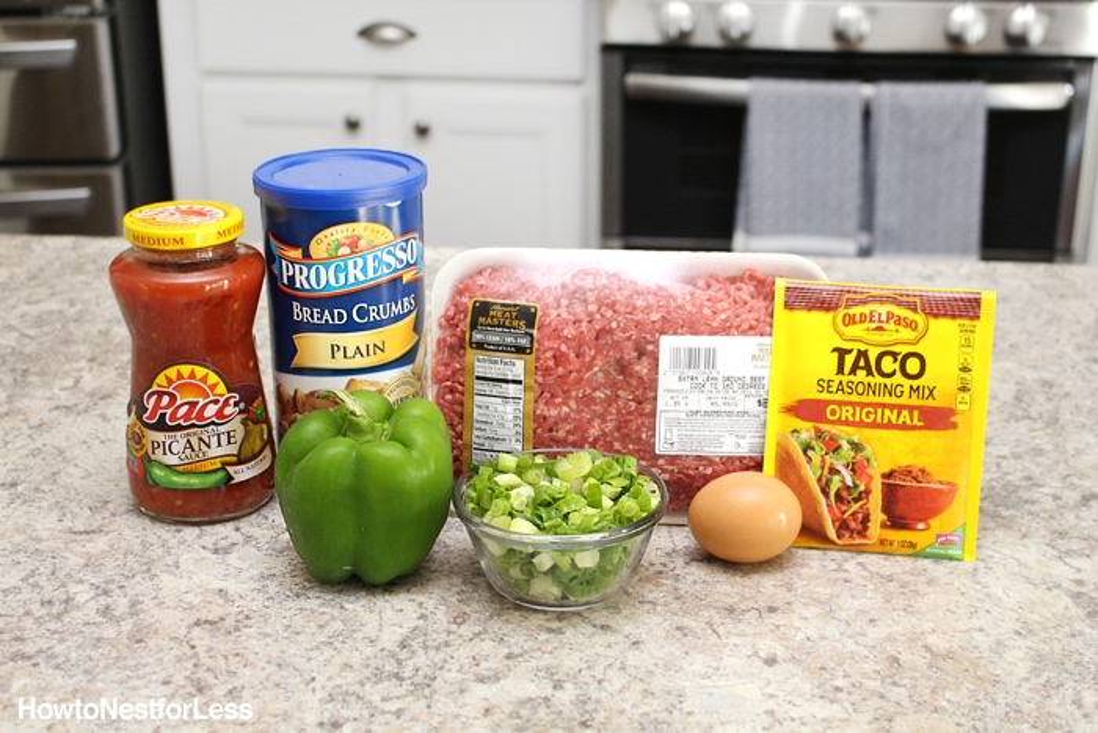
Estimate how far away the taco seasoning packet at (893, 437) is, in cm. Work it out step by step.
Endpoints: (879, 286), (879, 552)
True span ≈ 20.9 cm
Span in the image = 552 - 286 = 266 px
Focal length ≈ 1270 px
Distance = focal length · true span / span in the image = 1270 · 20.9 / 266 = 99.8 cm
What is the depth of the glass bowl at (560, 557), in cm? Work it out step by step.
Endpoints: (452, 503), (666, 503)
True span ≈ 15.0 cm
Span in the image = 666 - 452 = 214 px
Distance = focal length · true span / span in the image = 1270 · 15.0 / 214 = 89.0 cm
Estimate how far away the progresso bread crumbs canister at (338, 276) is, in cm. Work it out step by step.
Endpoints: (306, 152), (331, 407)
True span ≈ 20.1 cm
Span in the image = √((331 - 306)² + (407 - 152)²) = 256 px
Distance = focal length · true span / span in the image = 1270 · 20.1 / 256 = 99.7 cm
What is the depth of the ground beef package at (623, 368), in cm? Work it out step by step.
Endpoints: (435, 275), (825, 275)
True span ≈ 31.5 cm
Span in the image = 825 - 435 = 390 px
Distance = focal length · true span / span in the image = 1270 · 31.5 / 390 = 102.6 cm
